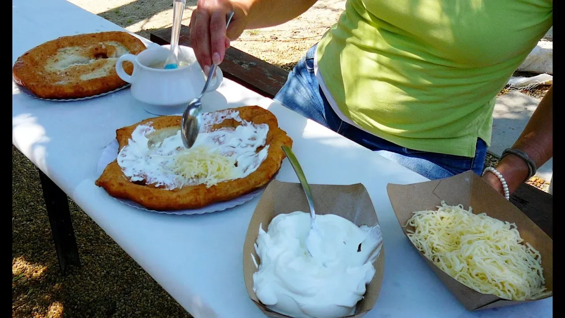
Taking the metal spoon located at (196, 107) and the white ceramic pitcher located at (165, 81) at their real sizes, the bigger is the metal spoon.
The length of the fried flatbread located at (197, 191) is about twenty-two centimetres.
